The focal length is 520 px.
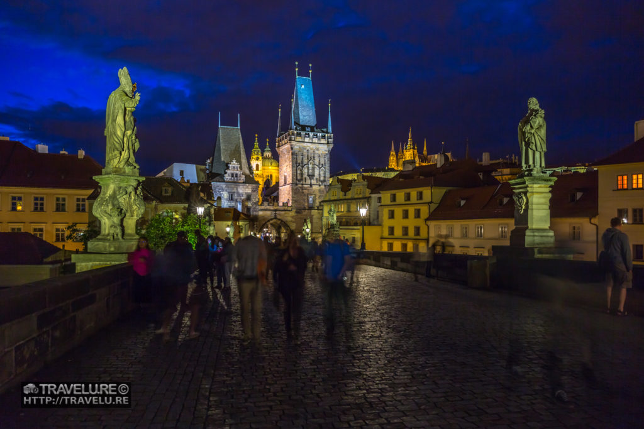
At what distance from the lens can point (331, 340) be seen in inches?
322

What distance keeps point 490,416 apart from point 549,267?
26.3 ft

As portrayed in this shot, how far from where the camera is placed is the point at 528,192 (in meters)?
14.1

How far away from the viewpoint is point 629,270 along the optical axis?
9.24 metres

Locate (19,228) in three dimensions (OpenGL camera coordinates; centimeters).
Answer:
(-2890, -138, -4953)

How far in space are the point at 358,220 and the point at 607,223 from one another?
37018 mm

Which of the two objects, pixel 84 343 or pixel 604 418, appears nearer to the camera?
pixel 604 418

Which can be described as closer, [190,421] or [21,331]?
[190,421]

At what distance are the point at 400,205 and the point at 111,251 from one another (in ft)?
164

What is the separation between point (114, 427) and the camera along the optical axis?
451 cm

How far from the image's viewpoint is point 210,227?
116 feet

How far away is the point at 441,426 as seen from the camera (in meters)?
4.61

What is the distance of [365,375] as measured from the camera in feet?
20.4

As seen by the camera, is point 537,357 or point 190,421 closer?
point 190,421

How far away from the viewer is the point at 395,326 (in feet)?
30.7

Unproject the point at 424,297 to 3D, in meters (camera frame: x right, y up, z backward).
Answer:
(2.68, -2.16, -13.53)

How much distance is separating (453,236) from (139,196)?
42.2m

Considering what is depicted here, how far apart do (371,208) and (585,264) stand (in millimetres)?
57093

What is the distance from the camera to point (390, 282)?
701 inches

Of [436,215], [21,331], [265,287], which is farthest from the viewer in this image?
[436,215]

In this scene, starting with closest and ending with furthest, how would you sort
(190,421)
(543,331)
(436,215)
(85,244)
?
(190,421) < (543,331) < (85,244) < (436,215)

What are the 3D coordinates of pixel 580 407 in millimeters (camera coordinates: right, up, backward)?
(2509, -1878, -5031)

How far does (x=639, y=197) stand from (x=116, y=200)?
3638cm
